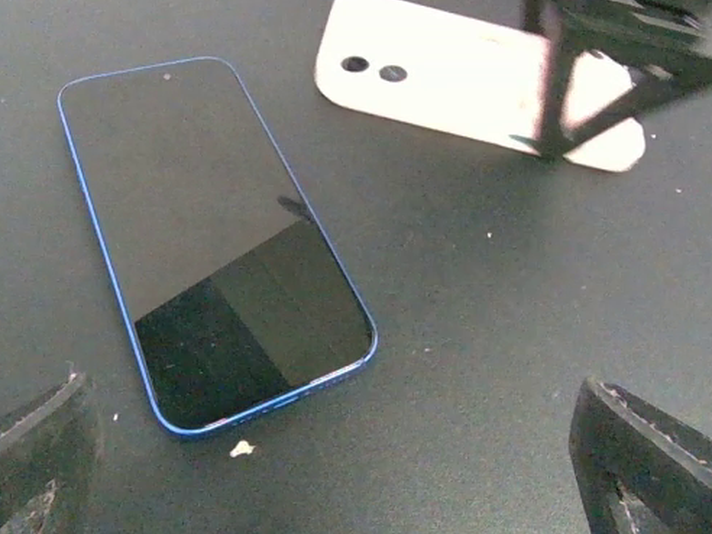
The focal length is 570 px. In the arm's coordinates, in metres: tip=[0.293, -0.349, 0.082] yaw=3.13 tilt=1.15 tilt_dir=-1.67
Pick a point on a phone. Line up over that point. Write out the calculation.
Phone: pixel (246, 316)
Where the gripper would land: (285, 515)
Gap right in the image ≈ -0.017 m
Gap up in the image ≈ 0.057 m
Image right, in the arm's axes = (cos(yaw), sin(yaw)) = (cos(3.13), sin(3.13)) = (-1.000, 0.012)
Image up, in the arm's axes = (-sin(yaw), cos(yaw)) = (-0.012, -1.000)
Move = gap right · image right + gap up · image up = -0.017 · (-1.000, 0.012) + 0.057 · (-0.012, -1.000) = (0.016, -0.057) m
Goal = tip + move = (0.293, -0.349) + (0.016, -0.057) = (0.309, -0.406) m
Length of the move = √(0.016² + (-0.057)²) = 0.059 m
Lined up already (within 0.02 m)? 0.059 ≥ 0.02, so no
